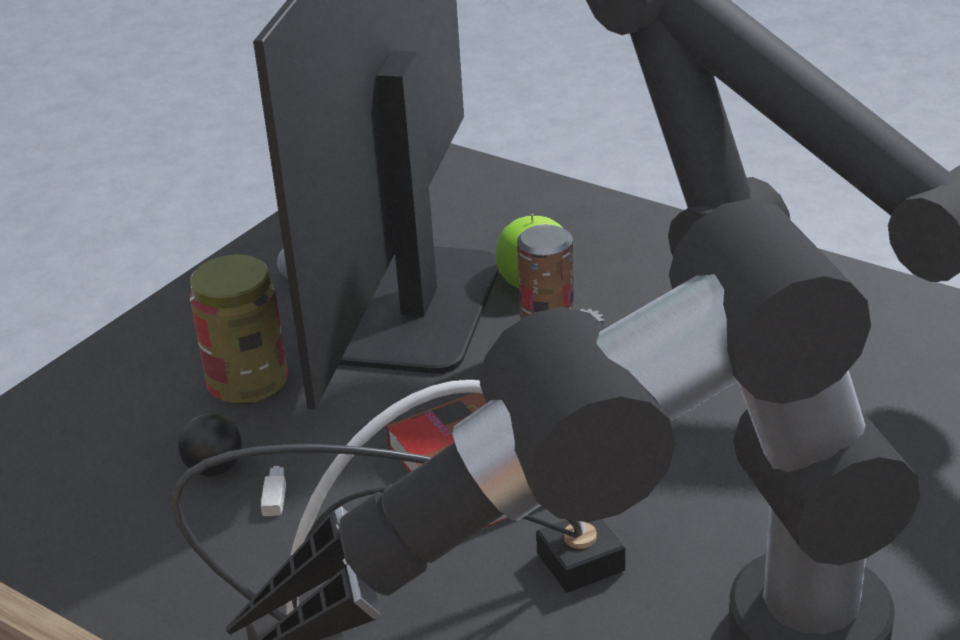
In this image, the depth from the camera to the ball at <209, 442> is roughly 1.4 m.
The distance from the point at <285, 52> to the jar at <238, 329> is 0.3 m.
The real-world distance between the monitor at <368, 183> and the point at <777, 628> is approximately 0.6 m.
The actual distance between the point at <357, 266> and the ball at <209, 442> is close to 0.2 m.
